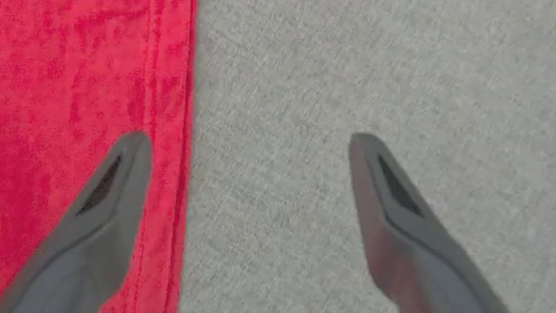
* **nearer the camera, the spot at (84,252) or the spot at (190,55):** spot at (84,252)
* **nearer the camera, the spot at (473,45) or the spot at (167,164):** spot at (167,164)
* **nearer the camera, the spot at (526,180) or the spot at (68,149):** spot at (68,149)
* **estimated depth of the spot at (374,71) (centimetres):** 22
